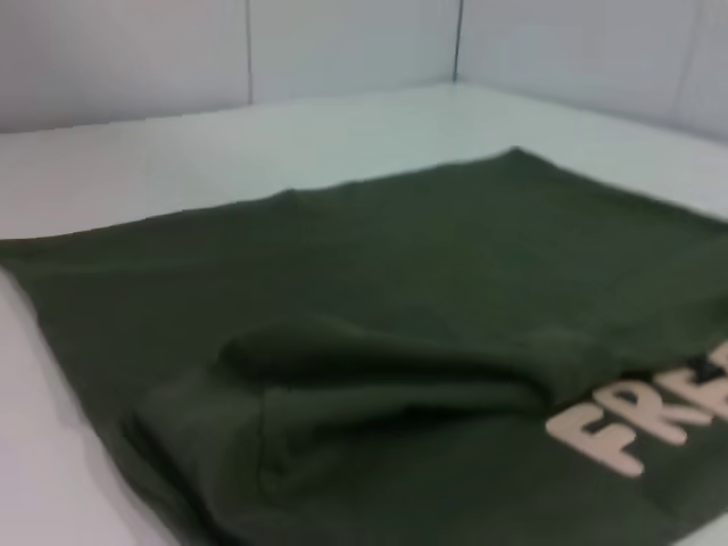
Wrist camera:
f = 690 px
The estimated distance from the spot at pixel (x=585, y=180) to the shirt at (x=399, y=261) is 27.1 centimeters.
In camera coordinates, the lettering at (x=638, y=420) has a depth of 33.0 centimeters.
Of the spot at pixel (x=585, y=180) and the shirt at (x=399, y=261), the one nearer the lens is the shirt at (x=399, y=261).
